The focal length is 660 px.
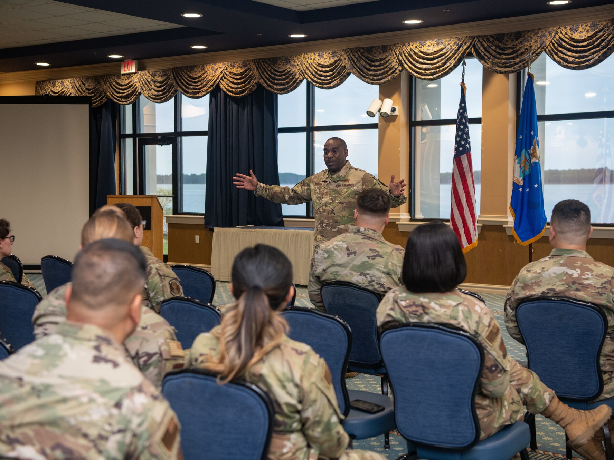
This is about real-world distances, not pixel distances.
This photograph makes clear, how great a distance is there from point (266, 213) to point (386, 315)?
7.34m

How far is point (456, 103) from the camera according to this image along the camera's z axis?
8679 millimetres

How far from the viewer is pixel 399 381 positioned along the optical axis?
2.43 metres

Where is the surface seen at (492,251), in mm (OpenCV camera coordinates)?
(2303, 267, 8233)

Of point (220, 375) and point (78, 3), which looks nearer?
point (220, 375)

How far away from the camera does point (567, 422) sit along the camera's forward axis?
2.76m

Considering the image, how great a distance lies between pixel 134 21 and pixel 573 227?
7144mm

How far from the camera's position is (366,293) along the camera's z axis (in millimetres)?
3342

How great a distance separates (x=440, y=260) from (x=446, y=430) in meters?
0.61

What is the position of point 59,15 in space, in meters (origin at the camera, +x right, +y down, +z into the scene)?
(-3.16, -2.75, 8.34)

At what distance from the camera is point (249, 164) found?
9.95 meters

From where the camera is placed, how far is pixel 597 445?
9.98ft

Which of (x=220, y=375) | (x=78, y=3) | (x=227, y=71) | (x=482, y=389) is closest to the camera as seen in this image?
(x=220, y=375)

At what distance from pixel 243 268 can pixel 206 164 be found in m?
9.14

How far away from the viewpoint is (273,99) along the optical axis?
9.83 metres

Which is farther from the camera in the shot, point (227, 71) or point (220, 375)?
point (227, 71)

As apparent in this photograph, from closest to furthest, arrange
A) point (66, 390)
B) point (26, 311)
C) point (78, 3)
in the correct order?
point (66, 390) < point (26, 311) < point (78, 3)

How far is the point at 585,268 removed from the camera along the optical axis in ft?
9.93

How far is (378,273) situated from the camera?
3.61m

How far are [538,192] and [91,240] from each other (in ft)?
18.7

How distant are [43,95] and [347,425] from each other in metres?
9.71

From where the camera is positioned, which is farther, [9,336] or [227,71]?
[227,71]

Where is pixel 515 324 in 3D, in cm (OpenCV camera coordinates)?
(100, 45, 318)
